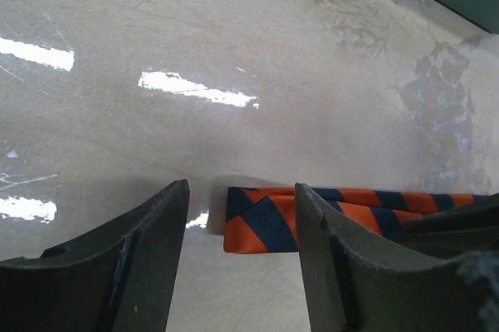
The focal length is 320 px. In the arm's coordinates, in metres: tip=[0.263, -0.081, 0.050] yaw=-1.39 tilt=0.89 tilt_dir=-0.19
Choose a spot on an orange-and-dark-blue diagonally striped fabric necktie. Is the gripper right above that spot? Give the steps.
Orange-and-dark-blue diagonally striped fabric necktie: pixel (259, 214)
Where the gripper would land: (212, 176)
Error right in the image ≈ 0.021 m
Error up in the image ≈ -0.020 m
Image right, in the arm's axes = (cos(yaw), sin(yaw)) = (cos(-1.39), sin(-1.39)) = (0.180, -0.984)
Image up, in the arm's axes = (-sin(yaw), cos(yaw)) = (0.984, 0.180)
Move = error right × image right + error up × image up = 0.021 × (0.180, -0.984) + (-0.020) × (0.984, 0.180) = (-0.016, -0.024) m
New position = tip + move = (0.263, -0.081) + (-0.016, -0.024) = (0.247, -0.105) m
Distance to move = √((-0.016)² + (-0.024)²) = 0.029 m
Lined up (within 0.02 m)? 0.029 ≥ 0.02, so no
